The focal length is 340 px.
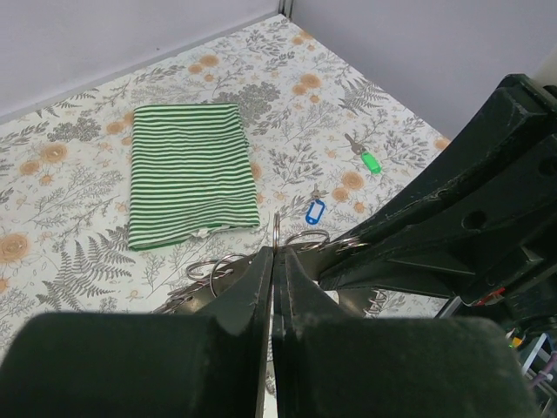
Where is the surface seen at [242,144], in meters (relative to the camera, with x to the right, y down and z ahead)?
(-0.067, -0.122, 0.594)

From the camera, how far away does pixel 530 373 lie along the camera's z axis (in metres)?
0.476

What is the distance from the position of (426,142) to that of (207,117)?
0.432m

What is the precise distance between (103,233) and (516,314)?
56.3 centimetres

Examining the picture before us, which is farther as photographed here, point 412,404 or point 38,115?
point 38,115

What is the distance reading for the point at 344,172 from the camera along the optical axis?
611 mm

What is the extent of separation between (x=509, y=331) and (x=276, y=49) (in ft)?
2.309

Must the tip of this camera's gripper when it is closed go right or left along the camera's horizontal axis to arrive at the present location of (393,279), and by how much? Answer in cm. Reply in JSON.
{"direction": "right", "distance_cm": 6.6}

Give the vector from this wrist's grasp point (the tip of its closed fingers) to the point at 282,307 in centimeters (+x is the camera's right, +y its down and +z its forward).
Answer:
(0.4, 0.5, -6.6)

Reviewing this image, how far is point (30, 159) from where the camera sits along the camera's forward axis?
0.544 m

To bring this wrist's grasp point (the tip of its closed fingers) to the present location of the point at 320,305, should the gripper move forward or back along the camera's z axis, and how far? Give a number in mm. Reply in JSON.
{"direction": "back", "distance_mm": 65}

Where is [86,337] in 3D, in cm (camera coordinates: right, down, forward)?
(-1.9, 1.2, 3.2)

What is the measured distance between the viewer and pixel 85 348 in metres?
0.031

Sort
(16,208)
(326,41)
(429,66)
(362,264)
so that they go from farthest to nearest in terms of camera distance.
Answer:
(326,41)
(429,66)
(16,208)
(362,264)

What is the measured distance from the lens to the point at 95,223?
1.650 feet

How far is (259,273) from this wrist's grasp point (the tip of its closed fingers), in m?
0.042

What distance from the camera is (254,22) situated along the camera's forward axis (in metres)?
0.820

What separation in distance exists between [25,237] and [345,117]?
58.3 cm

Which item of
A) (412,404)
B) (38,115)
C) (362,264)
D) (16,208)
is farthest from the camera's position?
(38,115)

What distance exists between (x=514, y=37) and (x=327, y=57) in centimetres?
36.2

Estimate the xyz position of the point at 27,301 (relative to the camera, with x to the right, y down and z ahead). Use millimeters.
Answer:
(-331, 115, 437)

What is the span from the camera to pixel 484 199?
0.140 meters

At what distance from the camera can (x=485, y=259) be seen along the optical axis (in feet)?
0.538

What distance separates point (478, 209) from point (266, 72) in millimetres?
665

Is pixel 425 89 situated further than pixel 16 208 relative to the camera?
Yes

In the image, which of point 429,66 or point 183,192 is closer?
point 183,192

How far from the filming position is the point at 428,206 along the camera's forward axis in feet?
0.514
